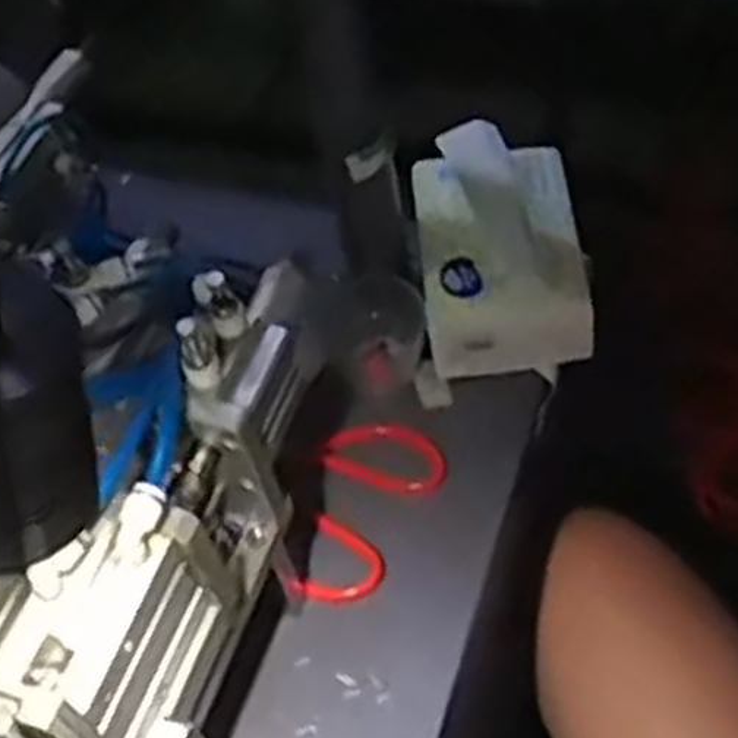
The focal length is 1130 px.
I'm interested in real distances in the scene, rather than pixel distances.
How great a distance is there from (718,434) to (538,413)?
61.8 centimetres

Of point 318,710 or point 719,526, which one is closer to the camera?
point 318,710

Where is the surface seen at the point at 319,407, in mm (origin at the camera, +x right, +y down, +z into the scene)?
(-27, 21, 645)

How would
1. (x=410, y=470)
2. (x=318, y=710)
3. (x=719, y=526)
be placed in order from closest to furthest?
(x=318, y=710)
(x=410, y=470)
(x=719, y=526)

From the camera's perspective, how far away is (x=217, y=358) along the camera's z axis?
1.556ft

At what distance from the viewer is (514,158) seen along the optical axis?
66.8cm

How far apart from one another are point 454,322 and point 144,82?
220 mm

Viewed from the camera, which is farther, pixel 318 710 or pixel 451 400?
pixel 451 400

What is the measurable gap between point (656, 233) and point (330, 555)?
105.2cm

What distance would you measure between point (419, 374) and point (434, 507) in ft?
0.267

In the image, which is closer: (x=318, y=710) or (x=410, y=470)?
(x=318, y=710)

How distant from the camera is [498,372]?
651mm

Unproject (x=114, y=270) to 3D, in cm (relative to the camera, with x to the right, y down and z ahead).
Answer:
(-11.2, -4.5, 51.3)

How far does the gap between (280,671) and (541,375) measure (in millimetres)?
217

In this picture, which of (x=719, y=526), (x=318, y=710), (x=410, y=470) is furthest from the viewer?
(x=719, y=526)

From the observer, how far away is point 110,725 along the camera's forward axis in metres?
0.422

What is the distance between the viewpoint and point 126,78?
64.1 centimetres

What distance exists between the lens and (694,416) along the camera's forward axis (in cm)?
129.9

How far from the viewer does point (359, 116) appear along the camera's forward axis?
0.580 meters

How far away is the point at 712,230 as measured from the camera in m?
1.475

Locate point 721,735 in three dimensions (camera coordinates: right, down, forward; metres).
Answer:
(0.194, 0.202, 0.618)

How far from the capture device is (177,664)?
0.457 meters

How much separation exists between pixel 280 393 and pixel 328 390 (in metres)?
0.148
